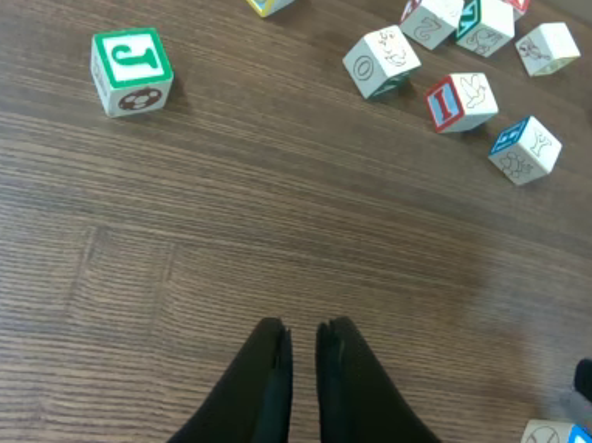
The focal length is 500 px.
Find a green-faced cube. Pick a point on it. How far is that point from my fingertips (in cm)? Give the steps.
Where the fingertips would meet: at (307, 343), depth ≈ 9.5 cm
Green-faced cube: at (130, 64), depth ≈ 23.1 cm
Ahead = object depth − fingertip depth = 23.1 − 9.5 = 13.6 cm
Right of the fingertips ≈ -8.3 cm
Down from the fingertips ≈ -8.0 cm
Distance = √(ahead² + right² + down²) = √(13.6² + (-8.3)² + (-8.0)²) = 17.8 cm
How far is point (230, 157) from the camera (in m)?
0.27
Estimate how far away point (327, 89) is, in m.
0.31
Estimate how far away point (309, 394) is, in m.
0.24
